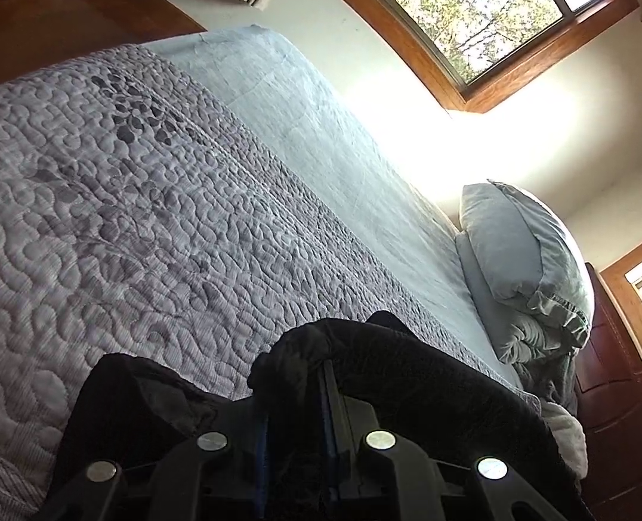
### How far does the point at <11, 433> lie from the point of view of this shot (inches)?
Roughly 5.3 in.

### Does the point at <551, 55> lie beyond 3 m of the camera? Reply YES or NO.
NO.

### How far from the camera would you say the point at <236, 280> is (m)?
I'd estimate 0.379 m.

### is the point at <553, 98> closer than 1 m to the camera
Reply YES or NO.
NO.

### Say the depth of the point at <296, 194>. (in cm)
I'd say 64.8 cm.

